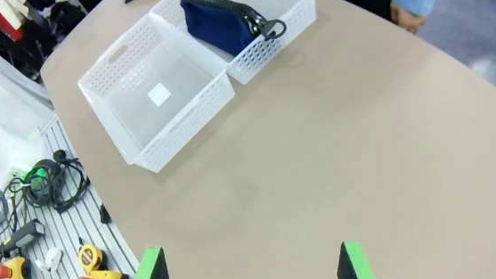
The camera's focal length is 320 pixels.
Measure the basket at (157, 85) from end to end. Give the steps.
True size ≈ 22.0 cm
Edges: (109, 135), (200, 43)
Size in pixels = √((200 − 109)² + (135 − 43)²) = 129 px
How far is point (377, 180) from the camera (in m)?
0.416
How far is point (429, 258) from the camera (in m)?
0.354
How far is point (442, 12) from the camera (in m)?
1.489
